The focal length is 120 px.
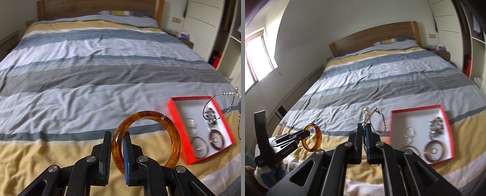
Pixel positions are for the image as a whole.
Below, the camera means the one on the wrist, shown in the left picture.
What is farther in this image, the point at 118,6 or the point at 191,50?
the point at 118,6

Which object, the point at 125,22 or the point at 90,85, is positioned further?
the point at 125,22

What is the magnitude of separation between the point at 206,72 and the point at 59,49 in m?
0.93

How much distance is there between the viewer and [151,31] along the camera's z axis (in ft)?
4.00

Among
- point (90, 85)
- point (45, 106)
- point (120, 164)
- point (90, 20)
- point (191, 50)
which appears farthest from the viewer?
point (90, 20)

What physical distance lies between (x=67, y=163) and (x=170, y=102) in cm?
32.8

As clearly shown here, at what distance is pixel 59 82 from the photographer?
420 millimetres

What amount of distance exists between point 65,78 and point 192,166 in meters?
0.51

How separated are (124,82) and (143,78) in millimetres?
84

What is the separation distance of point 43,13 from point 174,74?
1877 millimetres

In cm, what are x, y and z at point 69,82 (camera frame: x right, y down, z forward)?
(-18.8, -5.6, 42.3)

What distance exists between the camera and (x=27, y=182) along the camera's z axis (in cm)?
16.7

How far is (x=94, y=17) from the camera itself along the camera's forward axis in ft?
3.98

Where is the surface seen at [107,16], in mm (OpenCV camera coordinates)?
(-159, -1017, 1280)

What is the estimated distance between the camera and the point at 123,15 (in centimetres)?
139.7

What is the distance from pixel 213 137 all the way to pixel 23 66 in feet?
3.04

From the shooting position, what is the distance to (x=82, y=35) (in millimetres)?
908

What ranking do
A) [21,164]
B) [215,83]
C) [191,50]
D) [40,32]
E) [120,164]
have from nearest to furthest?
[120,164] → [21,164] → [215,83] → [191,50] → [40,32]

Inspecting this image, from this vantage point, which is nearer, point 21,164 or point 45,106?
point 21,164

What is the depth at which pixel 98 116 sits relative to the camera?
1.076 ft

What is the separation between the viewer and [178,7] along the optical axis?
1.47 m

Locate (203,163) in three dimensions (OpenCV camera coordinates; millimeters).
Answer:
(224, 168, 236)

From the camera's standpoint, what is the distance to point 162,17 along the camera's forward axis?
1.60m
